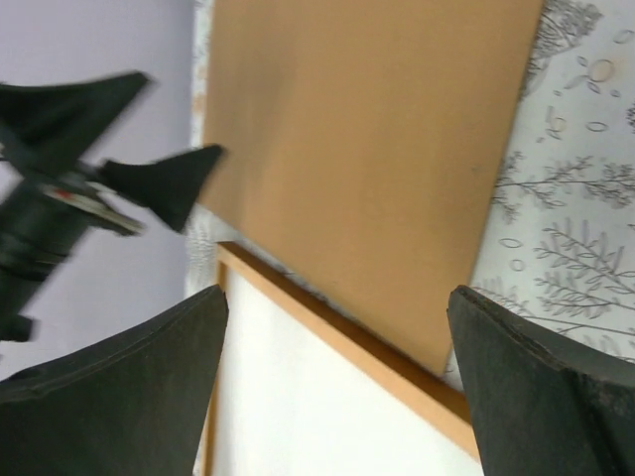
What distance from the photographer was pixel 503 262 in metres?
0.207

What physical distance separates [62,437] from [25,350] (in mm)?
615

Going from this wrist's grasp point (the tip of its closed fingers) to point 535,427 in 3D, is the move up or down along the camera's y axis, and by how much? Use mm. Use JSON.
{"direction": "down", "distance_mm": 17}

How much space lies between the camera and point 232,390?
0.483 metres

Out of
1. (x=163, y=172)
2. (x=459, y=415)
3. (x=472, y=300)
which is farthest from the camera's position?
(x=163, y=172)

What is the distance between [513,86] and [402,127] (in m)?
0.073

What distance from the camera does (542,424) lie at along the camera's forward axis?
0.257 feet

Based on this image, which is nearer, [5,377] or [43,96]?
[43,96]

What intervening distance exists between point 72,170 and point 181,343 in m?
0.193

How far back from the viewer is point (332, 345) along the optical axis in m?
0.295

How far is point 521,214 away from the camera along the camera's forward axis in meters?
0.200

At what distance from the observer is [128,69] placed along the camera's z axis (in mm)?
572

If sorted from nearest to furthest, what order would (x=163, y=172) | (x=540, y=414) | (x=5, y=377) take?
(x=540, y=414)
(x=163, y=172)
(x=5, y=377)

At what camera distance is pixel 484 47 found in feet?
0.687

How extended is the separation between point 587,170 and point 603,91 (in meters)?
0.032

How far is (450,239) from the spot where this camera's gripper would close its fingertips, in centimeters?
10.7

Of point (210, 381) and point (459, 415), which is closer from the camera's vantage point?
point (210, 381)

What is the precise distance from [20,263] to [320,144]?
222 mm

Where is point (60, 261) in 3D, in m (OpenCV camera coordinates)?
(-0.183, 0.017, 0.313)

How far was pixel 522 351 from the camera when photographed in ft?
0.286

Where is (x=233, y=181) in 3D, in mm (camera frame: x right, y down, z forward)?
(-88, -59, 461)

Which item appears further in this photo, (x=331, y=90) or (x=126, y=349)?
(x=331, y=90)

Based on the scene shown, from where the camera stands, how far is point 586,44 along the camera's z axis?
0.174 m

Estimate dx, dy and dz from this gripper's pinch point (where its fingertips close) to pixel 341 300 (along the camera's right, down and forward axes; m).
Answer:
(0.011, 0.026, 0.162)

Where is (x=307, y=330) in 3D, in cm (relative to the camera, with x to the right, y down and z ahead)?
(-0.8, 7.7, 35.5)

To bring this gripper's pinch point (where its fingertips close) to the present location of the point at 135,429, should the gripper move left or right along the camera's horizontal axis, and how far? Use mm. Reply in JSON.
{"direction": "left", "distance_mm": 43}

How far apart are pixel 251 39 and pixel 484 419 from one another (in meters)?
0.406
